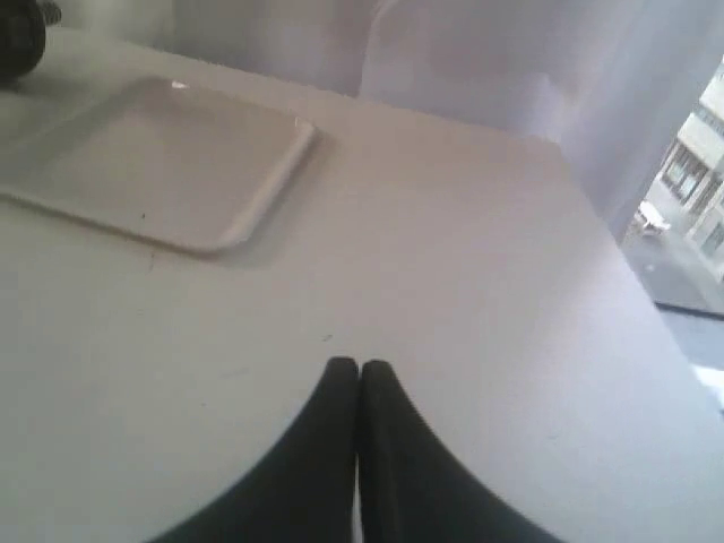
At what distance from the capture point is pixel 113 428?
27.7 centimetres

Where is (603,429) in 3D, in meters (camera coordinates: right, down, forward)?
(0.141, 0.107, 0.326)

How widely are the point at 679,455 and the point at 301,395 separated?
217 mm

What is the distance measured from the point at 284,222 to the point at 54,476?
23.9cm

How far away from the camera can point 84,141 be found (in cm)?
48.1

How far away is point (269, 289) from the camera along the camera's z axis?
377mm

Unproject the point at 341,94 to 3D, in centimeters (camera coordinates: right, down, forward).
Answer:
(-2.5, -18.8, 69.6)

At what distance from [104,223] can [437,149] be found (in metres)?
0.354

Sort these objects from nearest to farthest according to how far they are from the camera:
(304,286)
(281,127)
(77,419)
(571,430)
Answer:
(77,419) < (571,430) < (304,286) < (281,127)

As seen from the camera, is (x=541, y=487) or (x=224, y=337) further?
(x=224, y=337)

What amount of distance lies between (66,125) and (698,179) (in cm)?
225.5

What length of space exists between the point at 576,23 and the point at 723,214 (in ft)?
5.848

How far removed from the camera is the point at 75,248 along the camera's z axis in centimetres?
37.5

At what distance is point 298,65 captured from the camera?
0.684 meters

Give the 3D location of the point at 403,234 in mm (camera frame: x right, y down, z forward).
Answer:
(35, -9, 462)

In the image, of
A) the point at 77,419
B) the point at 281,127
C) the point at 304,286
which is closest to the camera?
the point at 77,419

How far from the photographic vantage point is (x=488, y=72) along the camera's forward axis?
66.6cm

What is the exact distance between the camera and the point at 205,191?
458mm

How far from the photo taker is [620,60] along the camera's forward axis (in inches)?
25.26

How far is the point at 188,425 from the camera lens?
28.4 cm

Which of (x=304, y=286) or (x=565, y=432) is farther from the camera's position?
(x=304, y=286)

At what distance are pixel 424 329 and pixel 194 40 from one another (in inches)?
19.50

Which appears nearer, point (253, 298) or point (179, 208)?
point (253, 298)
